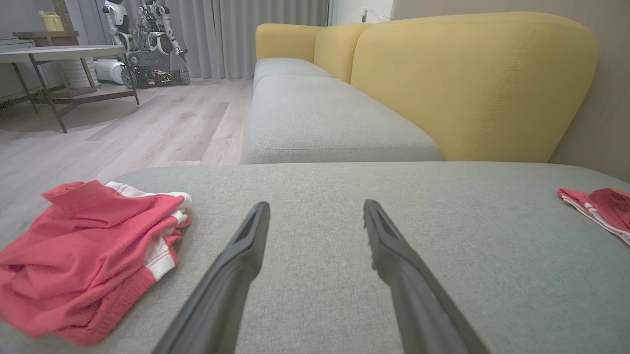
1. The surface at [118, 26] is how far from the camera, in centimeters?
About 251 centimeters from the camera.
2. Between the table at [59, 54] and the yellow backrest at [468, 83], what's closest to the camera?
The yellow backrest.
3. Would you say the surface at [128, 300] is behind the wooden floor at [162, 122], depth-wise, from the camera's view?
nope
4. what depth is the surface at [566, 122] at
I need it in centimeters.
Somewhere near 63 centimeters.
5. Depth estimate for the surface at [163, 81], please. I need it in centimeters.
Roughly 265 centimeters.
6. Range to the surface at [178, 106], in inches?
It's roughly 79 inches from the lens.
